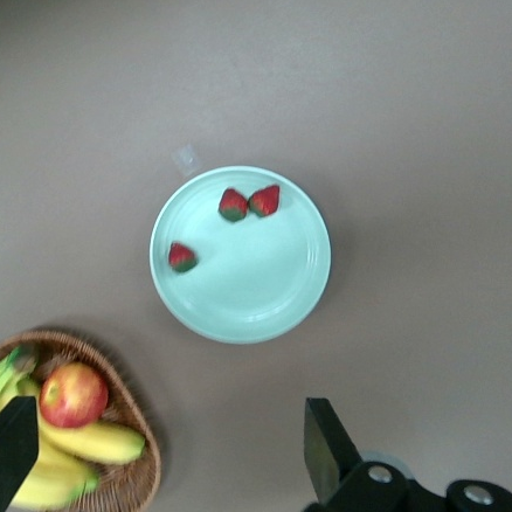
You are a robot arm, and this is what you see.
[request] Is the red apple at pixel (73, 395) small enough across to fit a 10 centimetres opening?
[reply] Yes
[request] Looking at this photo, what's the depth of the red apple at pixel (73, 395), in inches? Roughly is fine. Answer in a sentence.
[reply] From the viewpoint of this photo, the red apple at pixel (73, 395) is 20 inches away.
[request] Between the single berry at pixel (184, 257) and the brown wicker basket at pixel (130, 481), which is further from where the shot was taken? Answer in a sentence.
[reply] Between the single berry at pixel (184, 257) and the brown wicker basket at pixel (130, 481), the one that lies farther from the camera is the brown wicker basket.
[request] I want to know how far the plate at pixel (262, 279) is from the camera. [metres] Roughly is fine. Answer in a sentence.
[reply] Measured from the camera, the plate at pixel (262, 279) is 0.52 metres away.
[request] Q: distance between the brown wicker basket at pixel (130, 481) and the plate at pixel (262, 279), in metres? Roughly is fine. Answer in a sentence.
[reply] The straight-line distance between the brown wicker basket at pixel (130, 481) and the plate at pixel (262, 279) is 0.32 metres.
